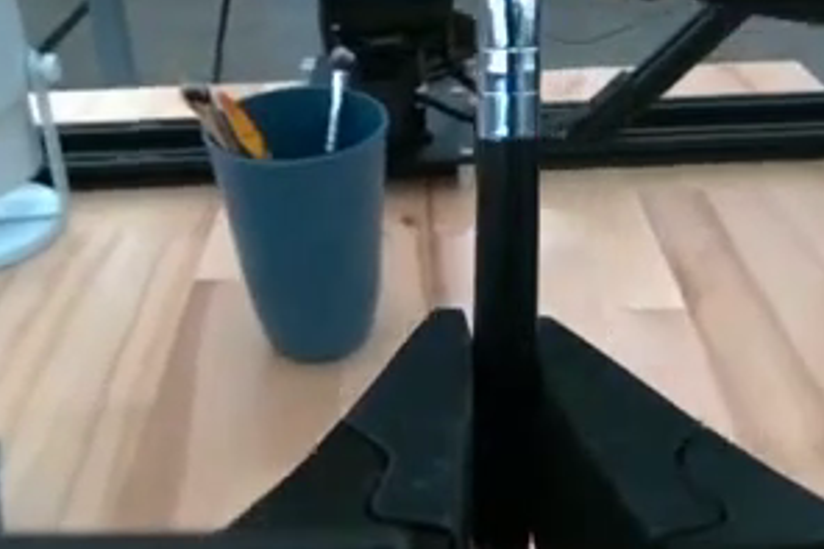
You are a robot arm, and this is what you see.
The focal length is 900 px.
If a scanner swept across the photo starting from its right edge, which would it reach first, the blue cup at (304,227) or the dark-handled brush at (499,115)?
The dark-handled brush.

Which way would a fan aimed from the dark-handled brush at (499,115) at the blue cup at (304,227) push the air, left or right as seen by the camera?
Left.

